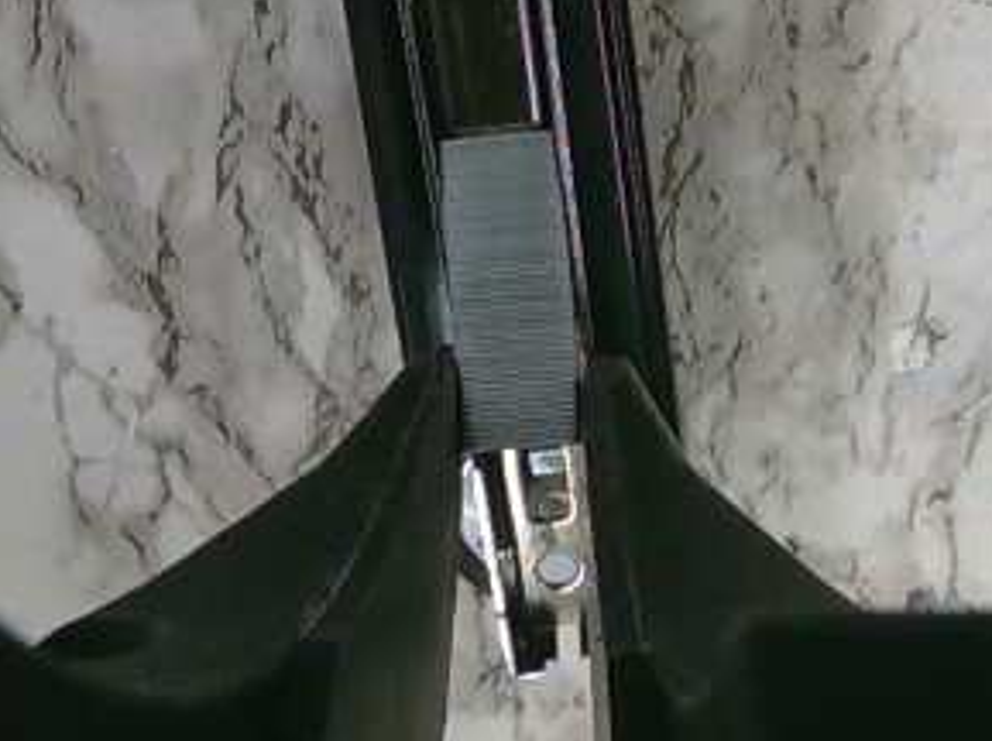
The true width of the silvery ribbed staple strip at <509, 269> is 1.3 centimeters.
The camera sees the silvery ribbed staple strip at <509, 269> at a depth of 14.3 centimeters.
